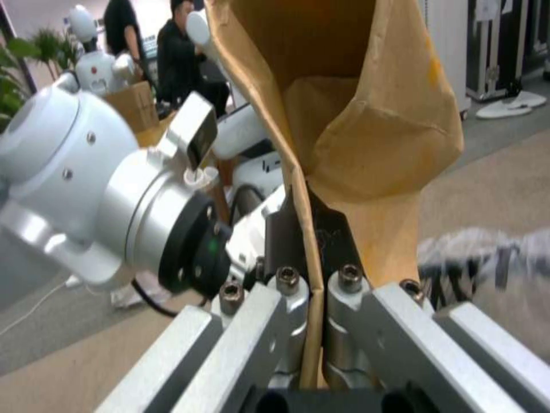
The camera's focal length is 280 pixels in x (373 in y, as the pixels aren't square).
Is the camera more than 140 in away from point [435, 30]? no
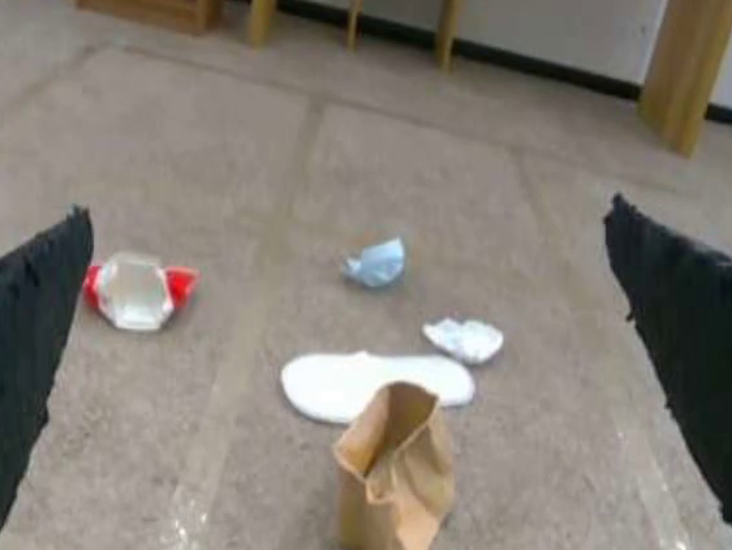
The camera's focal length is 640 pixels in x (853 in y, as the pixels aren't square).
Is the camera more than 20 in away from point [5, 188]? yes
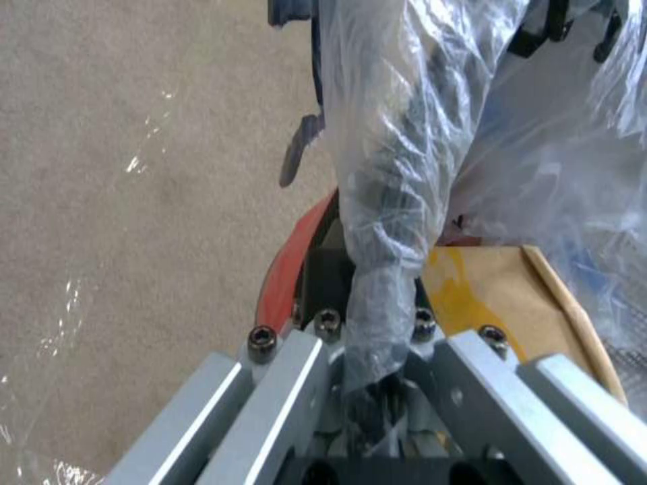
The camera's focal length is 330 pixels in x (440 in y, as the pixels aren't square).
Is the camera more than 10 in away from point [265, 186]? yes
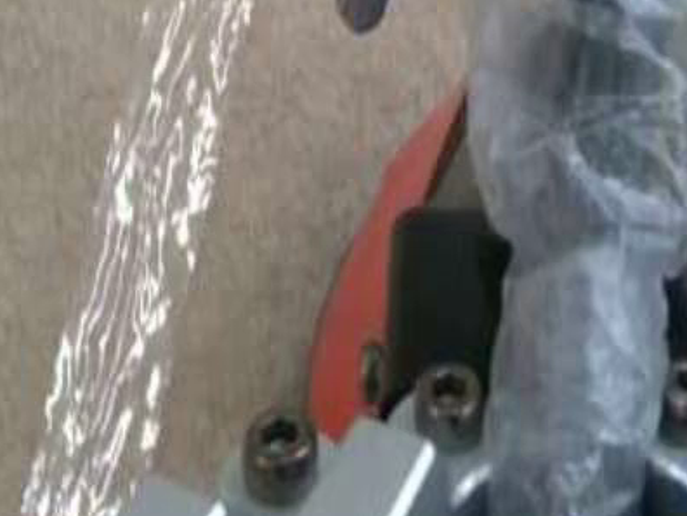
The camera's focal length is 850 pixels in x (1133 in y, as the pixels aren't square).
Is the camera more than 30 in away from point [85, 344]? no
